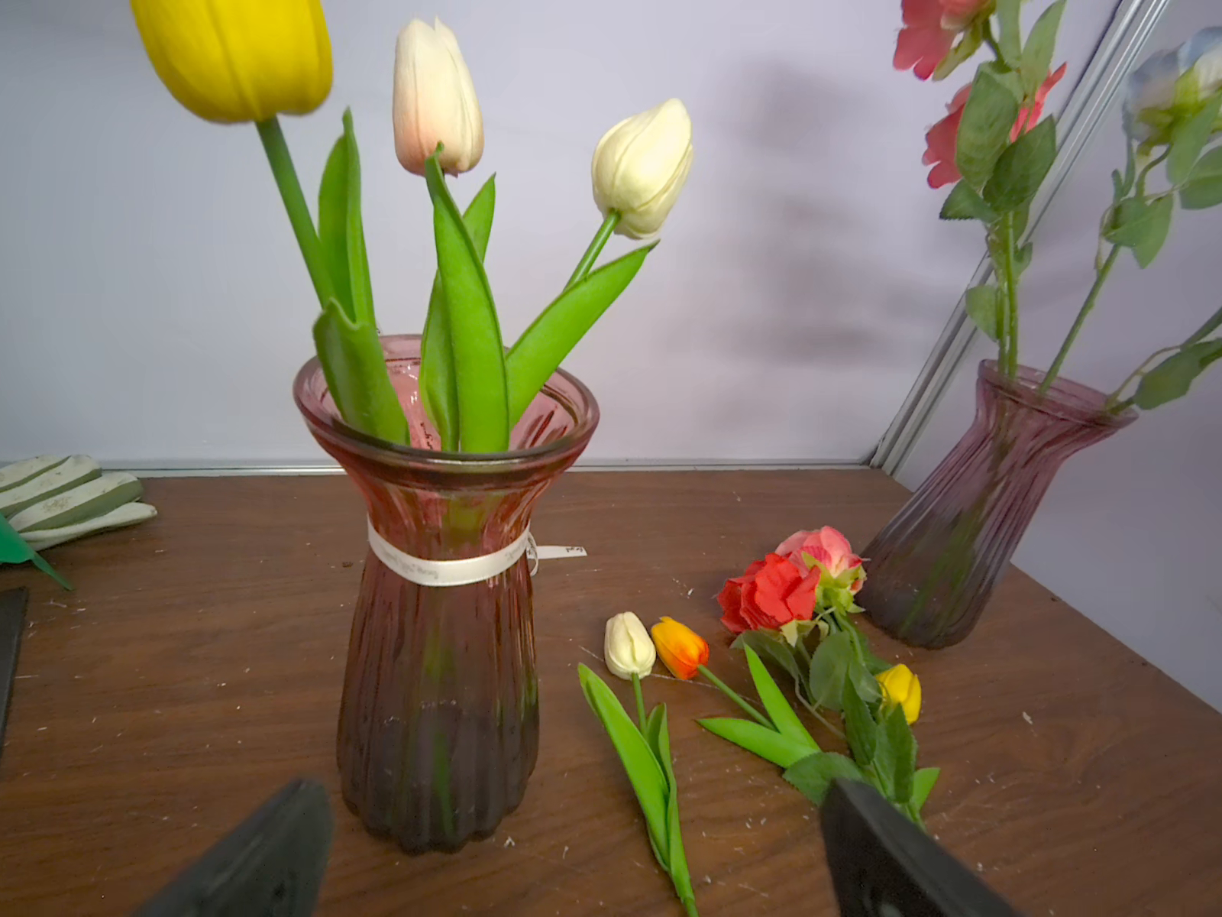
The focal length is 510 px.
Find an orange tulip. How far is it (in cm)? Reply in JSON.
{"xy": [683, 651], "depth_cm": 36.9}
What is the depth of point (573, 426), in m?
0.166
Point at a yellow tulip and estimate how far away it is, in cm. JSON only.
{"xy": [240, 55], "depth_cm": 9.6}
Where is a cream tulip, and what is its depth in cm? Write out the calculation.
Position in the image: (434, 100)
Edge pixels: (392, 100), (475, 93)
Size in the image = √((475 - 392)² + (100 - 93)²) = 83 px
Actual size ≈ 3.0 cm
Distance = focal length × actual size / size in the image = 510 × 3.0 / 83 = 18.4 cm
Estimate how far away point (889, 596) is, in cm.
45.2
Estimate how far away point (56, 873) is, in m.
0.223
